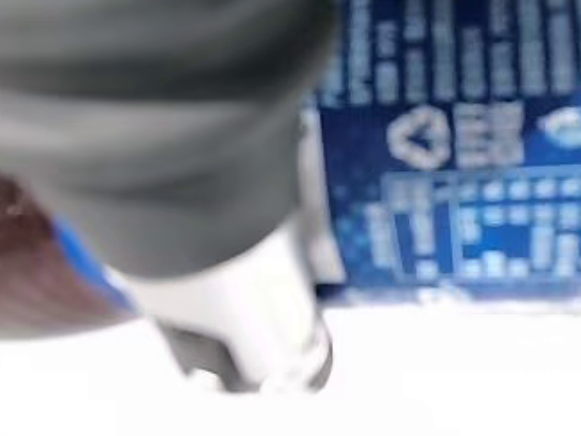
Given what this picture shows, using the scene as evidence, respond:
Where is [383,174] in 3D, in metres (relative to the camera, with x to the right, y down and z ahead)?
(0.012, -0.006, 0.071)

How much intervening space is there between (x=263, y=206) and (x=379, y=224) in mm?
19

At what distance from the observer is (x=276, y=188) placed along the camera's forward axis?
0.201 feet

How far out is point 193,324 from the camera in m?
0.072

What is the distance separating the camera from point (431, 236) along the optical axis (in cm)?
7.4

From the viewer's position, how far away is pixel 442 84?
0.229 ft

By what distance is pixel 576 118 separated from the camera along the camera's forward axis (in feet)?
0.215

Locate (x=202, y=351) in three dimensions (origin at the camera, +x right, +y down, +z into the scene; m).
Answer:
(-0.011, 0.017, 0.076)

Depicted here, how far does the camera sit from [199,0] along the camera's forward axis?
44 mm

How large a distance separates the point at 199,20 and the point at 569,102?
46 millimetres

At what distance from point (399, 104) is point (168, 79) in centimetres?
3.3

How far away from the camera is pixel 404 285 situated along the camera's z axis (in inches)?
3.09

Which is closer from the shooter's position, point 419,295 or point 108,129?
point 108,129

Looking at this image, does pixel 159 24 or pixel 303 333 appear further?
pixel 303 333

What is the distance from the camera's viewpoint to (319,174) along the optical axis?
0.073 metres

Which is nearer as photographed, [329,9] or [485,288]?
[329,9]

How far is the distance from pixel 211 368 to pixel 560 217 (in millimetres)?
50

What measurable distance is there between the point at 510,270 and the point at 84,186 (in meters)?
0.053

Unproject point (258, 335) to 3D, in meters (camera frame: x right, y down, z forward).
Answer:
(-0.004, 0.015, 0.073)

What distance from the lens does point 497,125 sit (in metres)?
0.068
